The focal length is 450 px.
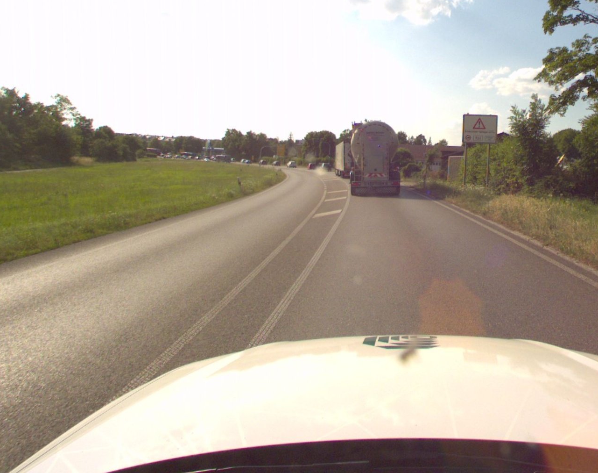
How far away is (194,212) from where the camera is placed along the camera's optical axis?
1756 cm

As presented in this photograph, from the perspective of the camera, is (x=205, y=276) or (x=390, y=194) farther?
(x=390, y=194)

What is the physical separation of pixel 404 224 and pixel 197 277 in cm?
621

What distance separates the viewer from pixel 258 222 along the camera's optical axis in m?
13.2

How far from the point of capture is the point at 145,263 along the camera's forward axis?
8.27 m

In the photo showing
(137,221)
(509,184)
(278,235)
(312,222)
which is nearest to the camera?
(278,235)

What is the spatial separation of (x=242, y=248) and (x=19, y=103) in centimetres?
9458

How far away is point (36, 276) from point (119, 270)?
44.4 inches

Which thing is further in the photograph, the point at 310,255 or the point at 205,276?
the point at 310,255

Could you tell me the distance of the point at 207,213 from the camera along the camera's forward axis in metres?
16.8

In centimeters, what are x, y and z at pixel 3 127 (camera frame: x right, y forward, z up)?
(-4064, 7278, 1583)

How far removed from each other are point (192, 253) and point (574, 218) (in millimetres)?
7918

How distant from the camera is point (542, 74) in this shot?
23.5m

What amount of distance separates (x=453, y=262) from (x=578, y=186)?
1258 centimetres

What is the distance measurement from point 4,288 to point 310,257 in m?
4.09

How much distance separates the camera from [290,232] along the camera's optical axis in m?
11.0

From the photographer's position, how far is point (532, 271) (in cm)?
602

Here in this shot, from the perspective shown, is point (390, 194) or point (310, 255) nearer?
point (310, 255)

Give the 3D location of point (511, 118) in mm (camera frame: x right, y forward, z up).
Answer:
(9324, 18022, 5009)

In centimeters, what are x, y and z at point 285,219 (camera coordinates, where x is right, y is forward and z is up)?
(-26, 1376, 51)

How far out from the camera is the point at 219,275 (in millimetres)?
6885

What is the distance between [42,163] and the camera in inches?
3327

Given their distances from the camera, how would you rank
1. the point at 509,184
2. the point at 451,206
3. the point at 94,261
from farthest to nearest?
the point at 509,184
the point at 451,206
the point at 94,261
